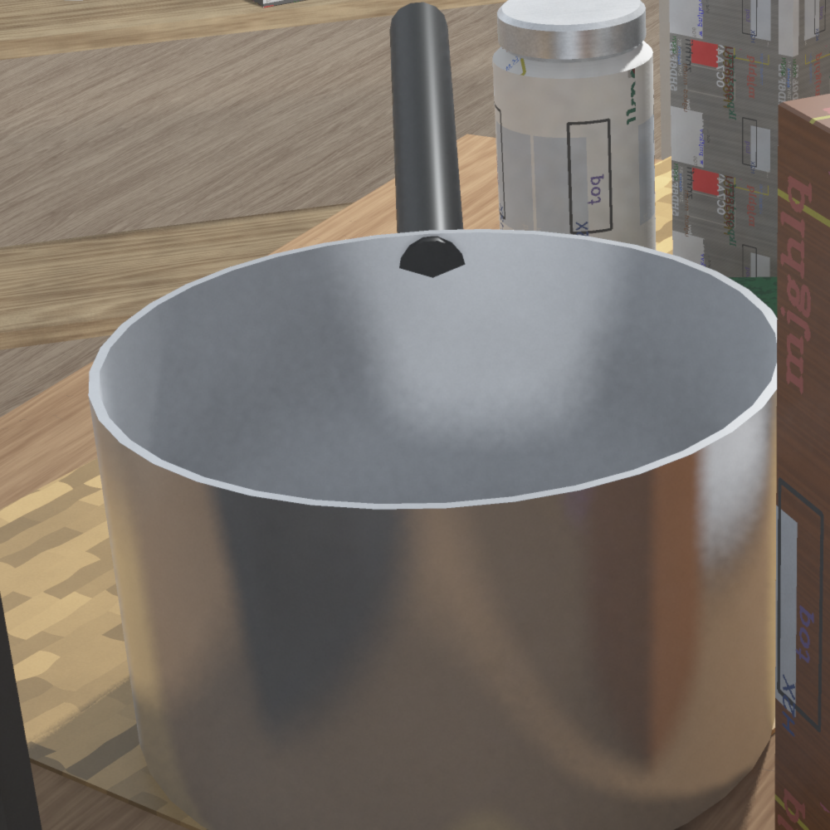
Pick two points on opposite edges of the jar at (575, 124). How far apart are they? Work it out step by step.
Physical size ~ 6.2 cm
Opposite edges: (496, 126), (653, 123)
Size in the image = sqrt((653 - 496)**2 + (126 - 123)**2) = 157 px
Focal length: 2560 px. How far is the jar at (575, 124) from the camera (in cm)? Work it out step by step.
Depth = focal length * physical size / size in the image = 2560 * 6.2 / 157 = 101.1 cm
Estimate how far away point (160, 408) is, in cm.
78.7
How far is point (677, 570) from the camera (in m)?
0.676
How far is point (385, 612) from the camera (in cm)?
65.8
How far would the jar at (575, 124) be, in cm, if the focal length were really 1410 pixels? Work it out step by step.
Depth = focal length * physical size / size in the image = 1410 * 6.2 / 157 = 55.7 cm
